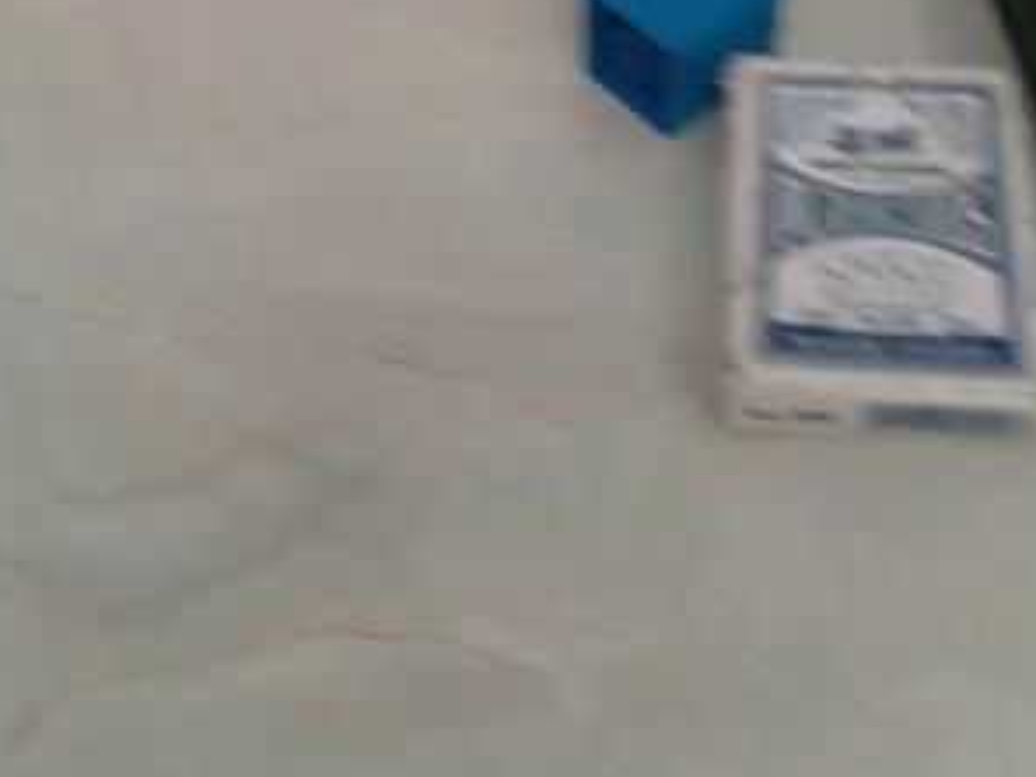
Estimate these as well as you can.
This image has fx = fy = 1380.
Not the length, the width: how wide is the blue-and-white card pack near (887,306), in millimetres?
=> 65 millimetres.
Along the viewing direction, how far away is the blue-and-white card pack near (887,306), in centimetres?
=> 28.4 centimetres.
